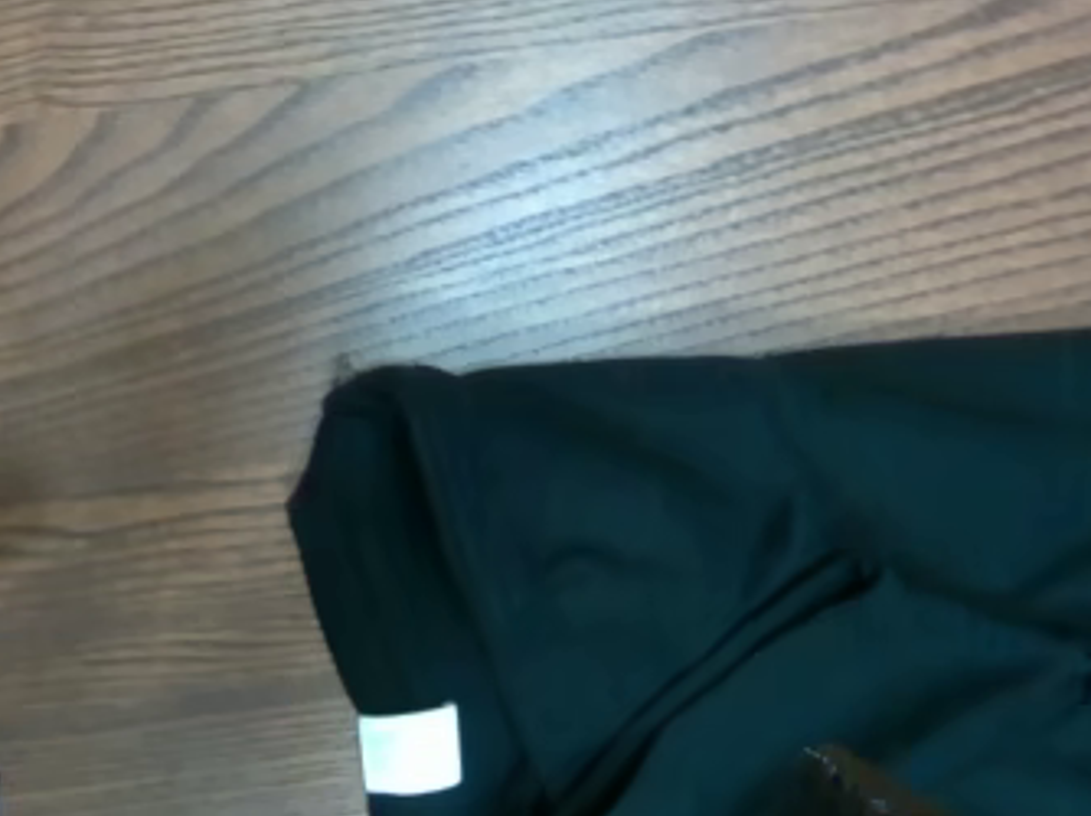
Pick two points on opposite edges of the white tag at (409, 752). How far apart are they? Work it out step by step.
Physical size ≈ 3.2 cm
Opposite edges: (360, 757), (458, 748)
Size in the image = √((458 − 360)² + (757 − 748)²) = 98 px
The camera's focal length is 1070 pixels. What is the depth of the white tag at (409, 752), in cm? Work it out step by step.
Depth = focal length × physical size / size in the image = 1070 × 3.2 / 98 = 34.9 cm
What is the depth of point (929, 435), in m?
0.343
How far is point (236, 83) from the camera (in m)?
0.339
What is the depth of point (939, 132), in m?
0.346
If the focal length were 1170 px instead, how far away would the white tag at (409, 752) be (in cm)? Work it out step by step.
Depth = focal length × physical size / size in the image = 1170 × 3.2 / 98 = 38.2 cm
